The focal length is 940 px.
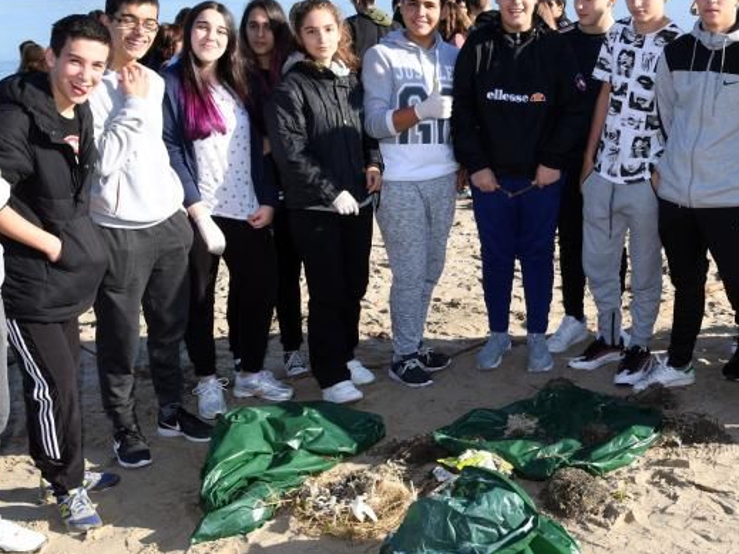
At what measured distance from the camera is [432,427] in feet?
13.7

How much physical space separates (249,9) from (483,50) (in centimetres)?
105

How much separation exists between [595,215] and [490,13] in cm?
118

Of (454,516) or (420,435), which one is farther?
(420,435)

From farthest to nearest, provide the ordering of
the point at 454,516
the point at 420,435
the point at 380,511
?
1. the point at 420,435
2. the point at 380,511
3. the point at 454,516

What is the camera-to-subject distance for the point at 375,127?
13.7ft

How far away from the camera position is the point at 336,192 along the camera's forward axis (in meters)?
4.08

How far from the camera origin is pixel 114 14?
3629 millimetres

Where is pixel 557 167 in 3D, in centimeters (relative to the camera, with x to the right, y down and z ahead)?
(87, -51, 425)

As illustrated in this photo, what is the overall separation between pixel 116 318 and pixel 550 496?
1770 millimetres

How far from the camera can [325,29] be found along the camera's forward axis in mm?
3994

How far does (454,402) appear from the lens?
441cm

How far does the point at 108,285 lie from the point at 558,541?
1.89m

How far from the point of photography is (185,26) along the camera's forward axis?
406 centimetres

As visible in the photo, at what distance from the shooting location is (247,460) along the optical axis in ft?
12.2

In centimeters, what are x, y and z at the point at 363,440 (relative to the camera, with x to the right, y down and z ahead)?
(-2, 69, 397)

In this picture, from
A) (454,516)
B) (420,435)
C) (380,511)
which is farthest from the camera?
(420,435)

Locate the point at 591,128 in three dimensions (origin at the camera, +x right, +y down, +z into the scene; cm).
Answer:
(102, -68, 421)

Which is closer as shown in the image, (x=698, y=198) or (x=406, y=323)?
(x=698, y=198)

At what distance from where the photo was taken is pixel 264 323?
4.46 meters

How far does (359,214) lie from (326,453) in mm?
1086

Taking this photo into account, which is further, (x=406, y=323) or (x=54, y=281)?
(x=406, y=323)

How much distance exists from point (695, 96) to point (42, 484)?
309cm
